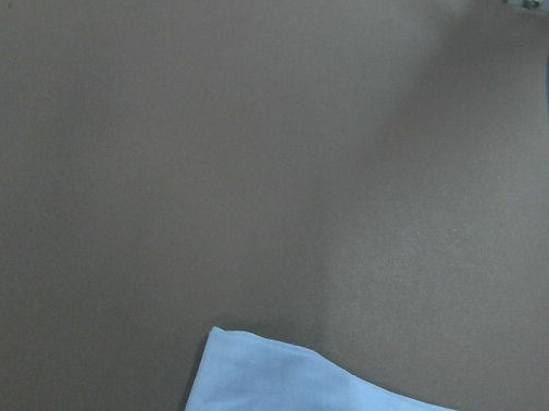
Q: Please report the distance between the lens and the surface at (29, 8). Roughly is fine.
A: That's 0.23 meters.
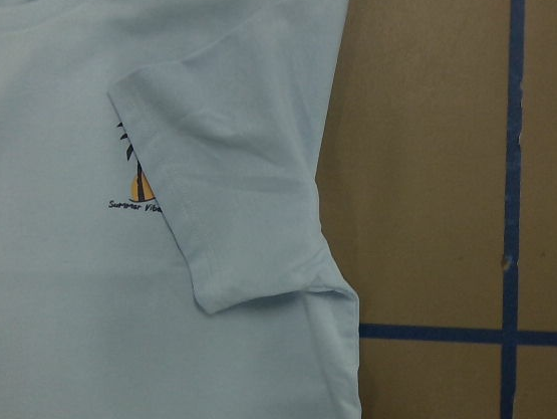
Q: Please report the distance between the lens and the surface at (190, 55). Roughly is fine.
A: That's 0.34 meters.
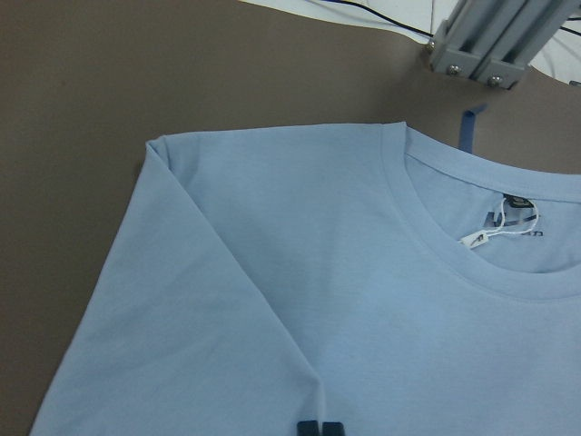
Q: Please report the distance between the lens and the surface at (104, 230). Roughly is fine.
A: That's 0.24 meters.
